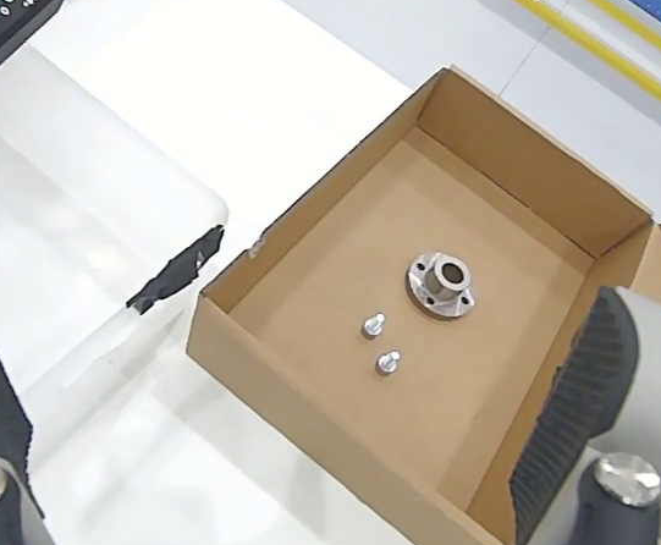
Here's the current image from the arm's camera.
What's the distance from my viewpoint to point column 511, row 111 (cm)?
48.8 centimetres
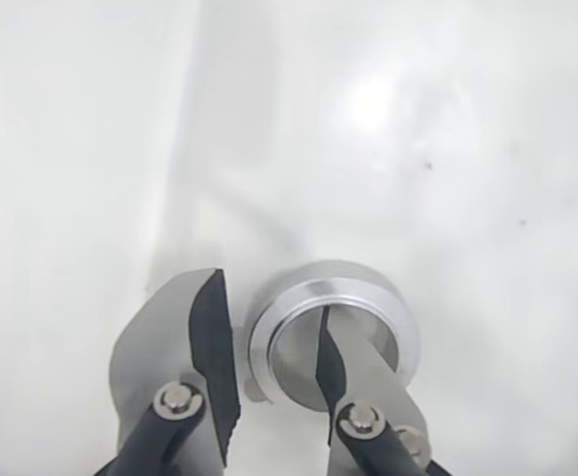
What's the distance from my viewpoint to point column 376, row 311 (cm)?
12.1 centimetres
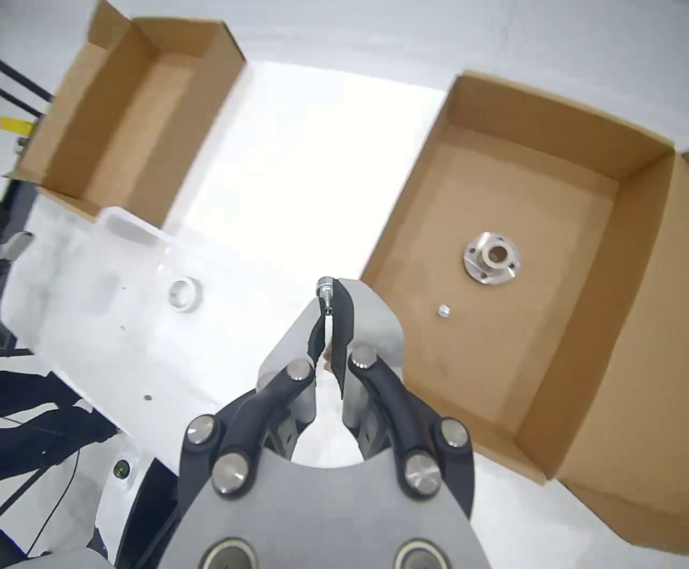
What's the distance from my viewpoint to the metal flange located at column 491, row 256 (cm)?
28.1 centimetres
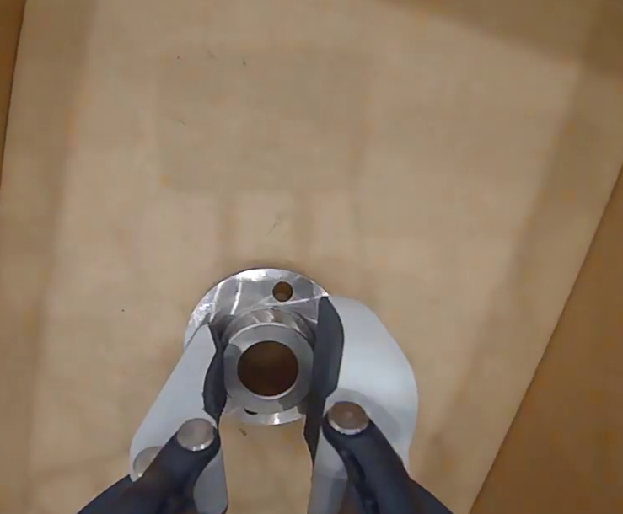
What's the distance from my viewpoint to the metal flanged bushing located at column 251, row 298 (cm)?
12.5 centimetres
